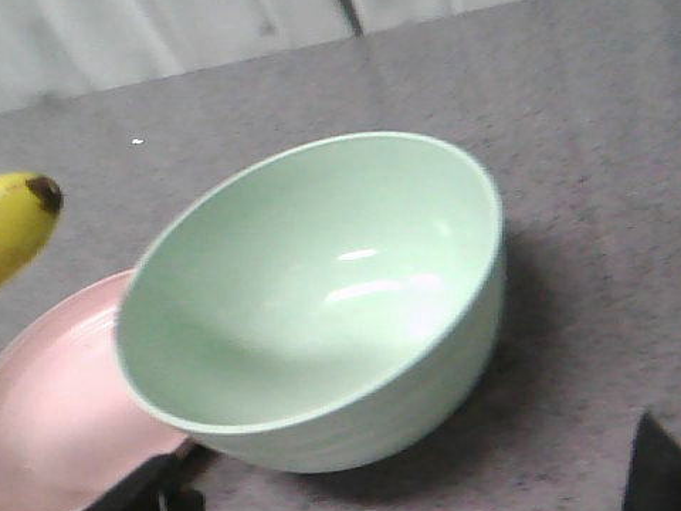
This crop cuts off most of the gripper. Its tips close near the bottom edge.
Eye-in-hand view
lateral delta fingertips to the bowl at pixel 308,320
5.7 centimetres left

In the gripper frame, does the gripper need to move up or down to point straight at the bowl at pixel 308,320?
down

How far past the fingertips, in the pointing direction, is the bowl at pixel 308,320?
approx. 29.2 centimetres

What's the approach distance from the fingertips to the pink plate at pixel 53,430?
approx. 29.3 centimetres

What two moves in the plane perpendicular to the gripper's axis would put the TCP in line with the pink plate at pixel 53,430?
22.3 centimetres left and 16.0 centimetres down

